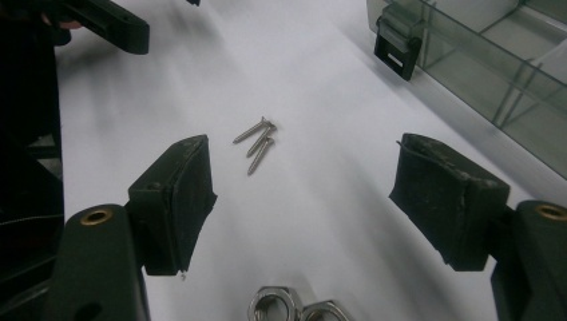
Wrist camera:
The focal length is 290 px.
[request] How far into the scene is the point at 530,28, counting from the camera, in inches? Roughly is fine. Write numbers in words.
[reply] Six inches
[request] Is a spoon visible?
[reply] No
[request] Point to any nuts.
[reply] 297,308
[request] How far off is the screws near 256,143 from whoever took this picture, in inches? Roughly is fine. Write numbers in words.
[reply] Seven inches
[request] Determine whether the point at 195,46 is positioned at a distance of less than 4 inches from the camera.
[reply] No
